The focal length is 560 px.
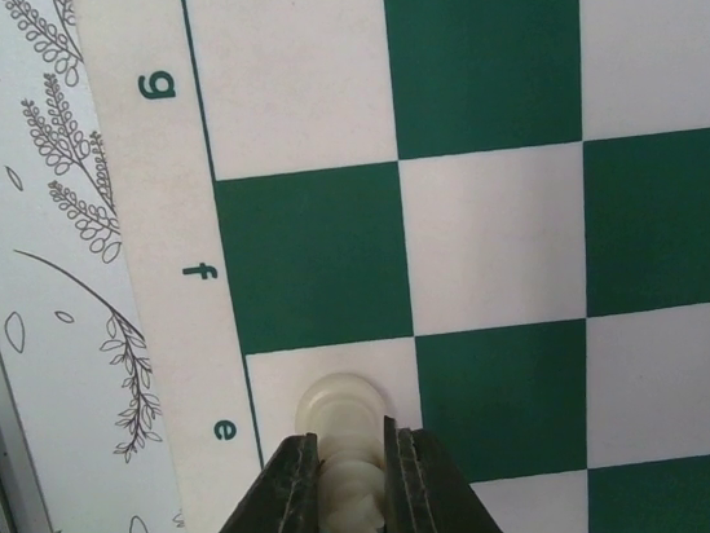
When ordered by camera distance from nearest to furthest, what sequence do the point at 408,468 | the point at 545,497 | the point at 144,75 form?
the point at 408,468 → the point at 144,75 → the point at 545,497

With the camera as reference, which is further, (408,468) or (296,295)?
(296,295)

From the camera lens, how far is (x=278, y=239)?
0.113 meters

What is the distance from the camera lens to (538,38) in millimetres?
106

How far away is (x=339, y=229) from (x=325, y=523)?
5.4cm

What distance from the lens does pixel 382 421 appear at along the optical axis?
11.7 cm

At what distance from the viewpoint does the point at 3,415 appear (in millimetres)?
127

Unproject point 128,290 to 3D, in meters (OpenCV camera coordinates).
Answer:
(-0.047, 0.005, 0.115)

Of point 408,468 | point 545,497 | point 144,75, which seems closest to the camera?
point 408,468

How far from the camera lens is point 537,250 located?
0.115 metres

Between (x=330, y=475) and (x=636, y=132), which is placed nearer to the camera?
(x=330, y=475)

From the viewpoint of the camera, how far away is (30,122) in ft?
0.352

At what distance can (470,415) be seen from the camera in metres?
0.123

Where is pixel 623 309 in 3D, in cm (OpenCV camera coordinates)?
(5.8, 0.9, 11.9)

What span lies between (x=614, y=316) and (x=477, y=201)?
40 mm

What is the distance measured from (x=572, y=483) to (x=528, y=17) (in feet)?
0.333

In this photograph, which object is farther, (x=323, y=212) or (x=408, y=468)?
(x=323, y=212)

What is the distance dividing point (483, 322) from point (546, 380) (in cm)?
2.0

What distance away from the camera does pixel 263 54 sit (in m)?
0.105

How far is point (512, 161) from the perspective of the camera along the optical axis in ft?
0.364

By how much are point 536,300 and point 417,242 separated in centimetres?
2.9

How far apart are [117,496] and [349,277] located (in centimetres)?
7.5

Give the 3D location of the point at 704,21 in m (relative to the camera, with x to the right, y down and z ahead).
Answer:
(0.067, -0.047, 0.106)
